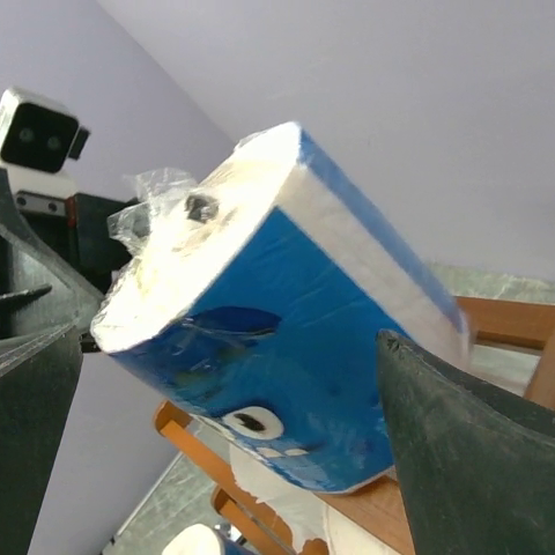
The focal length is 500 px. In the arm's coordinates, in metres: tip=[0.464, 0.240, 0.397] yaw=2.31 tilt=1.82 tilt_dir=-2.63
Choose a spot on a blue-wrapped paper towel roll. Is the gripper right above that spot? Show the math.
Blue-wrapped paper towel roll: at (297, 231)
Where the gripper would land: (383, 479)
Offset right in the picture ≈ 0.038 m, ignoring height (the point only appears left of the landing spot because of the viewpoint)
Offset up in the picture ≈ -0.001 m
Picture right, in the arm's axes = (cos(yaw), sin(yaw)) = (cos(2.31), sin(2.31)) = (-0.674, 0.739)
Picture up, in the arm's axes = (-sin(yaw), cos(yaw)) = (-0.739, -0.674)
Move = offset right × picture right + offset up × picture up = 0.038 × (-0.674, 0.739) + (-0.001) × (-0.739, -0.674) = (-0.025, 0.029) m
New position = tip + move = (0.464, 0.240) + (-0.025, 0.029) = (0.439, 0.269) m
Length of the move = √((-0.025)² + 0.029²) = 0.038 m
Lined up (within 0.02 m)? 0.038 ≥ 0.02, so no
